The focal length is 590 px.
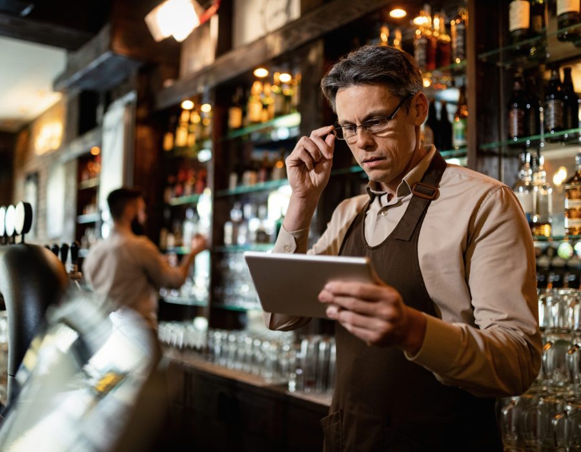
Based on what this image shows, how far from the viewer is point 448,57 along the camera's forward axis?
9.71 ft

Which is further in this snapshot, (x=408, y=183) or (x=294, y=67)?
(x=294, y=67)

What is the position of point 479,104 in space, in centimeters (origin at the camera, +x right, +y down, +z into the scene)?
(82, -53, 255)

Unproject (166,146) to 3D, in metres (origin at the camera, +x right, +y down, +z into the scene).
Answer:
(-1.11, -0.71, 5.26)

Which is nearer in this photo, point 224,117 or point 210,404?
point 210,404

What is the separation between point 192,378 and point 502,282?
2.74m

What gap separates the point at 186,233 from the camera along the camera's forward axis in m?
5.00

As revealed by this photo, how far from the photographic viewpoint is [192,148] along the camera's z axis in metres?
5.02

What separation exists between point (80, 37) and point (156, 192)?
1.55 m

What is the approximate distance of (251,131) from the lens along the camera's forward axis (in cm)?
425

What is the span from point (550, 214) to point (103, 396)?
2129 millimetres

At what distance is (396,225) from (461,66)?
1511 mm

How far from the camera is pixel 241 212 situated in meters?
4.48

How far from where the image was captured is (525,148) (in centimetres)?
258

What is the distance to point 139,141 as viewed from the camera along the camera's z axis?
17.1 ft

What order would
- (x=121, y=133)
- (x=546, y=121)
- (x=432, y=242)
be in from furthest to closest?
(x=121, y=133)
(x=546, y=121)
(x=432, y=242)

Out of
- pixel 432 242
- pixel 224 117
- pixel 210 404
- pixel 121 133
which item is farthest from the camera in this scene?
pixel 121 133

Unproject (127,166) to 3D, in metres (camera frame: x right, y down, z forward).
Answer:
(-1.45, -0.53, 5.23)

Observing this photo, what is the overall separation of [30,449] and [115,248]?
3.06m

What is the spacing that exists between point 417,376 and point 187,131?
4.01m

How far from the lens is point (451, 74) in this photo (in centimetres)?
288

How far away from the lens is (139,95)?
5.20m

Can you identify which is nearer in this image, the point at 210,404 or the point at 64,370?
the point at 64,370
